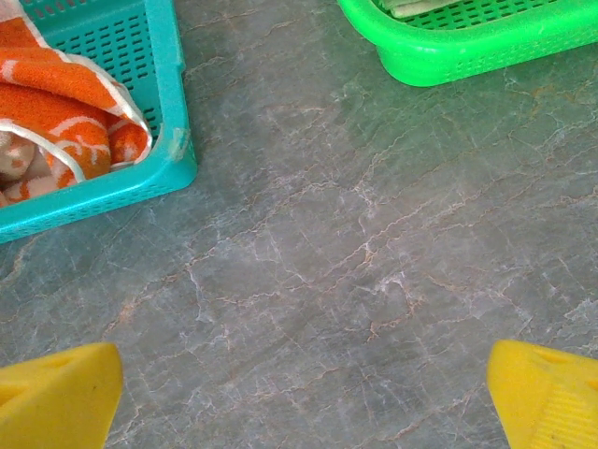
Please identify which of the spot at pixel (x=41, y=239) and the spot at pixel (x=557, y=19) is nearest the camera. Comparing the spot at pixel (x=41, y=239) with the spot at pixel (x=557, y=19), the nearer to the camera is the spot at pixel (x=557, y=19).
